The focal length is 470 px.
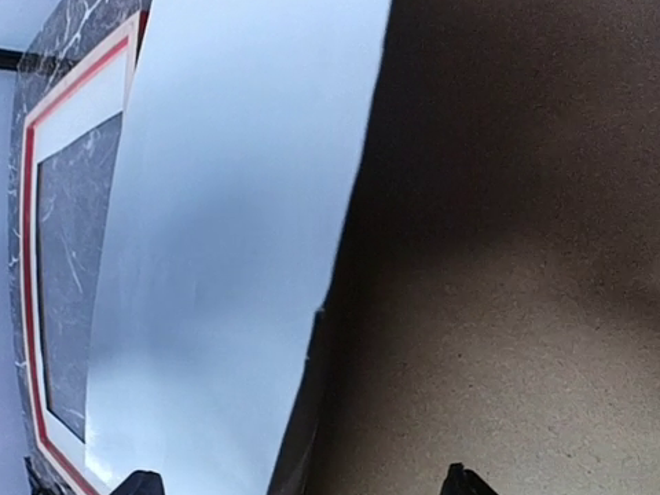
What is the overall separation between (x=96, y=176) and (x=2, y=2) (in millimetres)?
421

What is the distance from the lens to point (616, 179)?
0.127m

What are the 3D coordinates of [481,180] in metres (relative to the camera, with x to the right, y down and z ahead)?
(0.053, -0.023, 0.156)

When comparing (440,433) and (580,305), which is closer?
(580,305)

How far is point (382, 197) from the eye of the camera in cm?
18.3

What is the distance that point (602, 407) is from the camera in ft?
0.419

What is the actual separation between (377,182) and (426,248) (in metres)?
0.034

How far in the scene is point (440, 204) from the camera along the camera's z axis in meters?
0.167

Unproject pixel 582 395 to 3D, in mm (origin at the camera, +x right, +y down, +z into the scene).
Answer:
(82, 47, 133)

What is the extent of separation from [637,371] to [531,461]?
0.048 m

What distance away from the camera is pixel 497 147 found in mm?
152

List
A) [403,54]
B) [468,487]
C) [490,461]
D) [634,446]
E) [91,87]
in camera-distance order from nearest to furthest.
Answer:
[468,487], [634,446], [490,461], [403,54], [91,87]

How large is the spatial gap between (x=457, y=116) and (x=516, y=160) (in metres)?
0.028

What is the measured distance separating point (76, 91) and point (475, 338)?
0.430 meters

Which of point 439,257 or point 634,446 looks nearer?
point 634,446

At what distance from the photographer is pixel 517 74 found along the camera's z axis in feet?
0.478

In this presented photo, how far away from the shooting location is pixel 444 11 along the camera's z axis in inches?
6.40

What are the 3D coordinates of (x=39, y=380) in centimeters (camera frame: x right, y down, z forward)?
(-36.7, 16.8, 50.1)

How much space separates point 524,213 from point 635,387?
6.7cm

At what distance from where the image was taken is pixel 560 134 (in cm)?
13.8

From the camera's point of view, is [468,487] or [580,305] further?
[580,305]

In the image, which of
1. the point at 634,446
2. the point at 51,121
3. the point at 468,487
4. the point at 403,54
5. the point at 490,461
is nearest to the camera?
the point at 468,487

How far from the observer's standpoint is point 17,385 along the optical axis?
66.3 centimetres
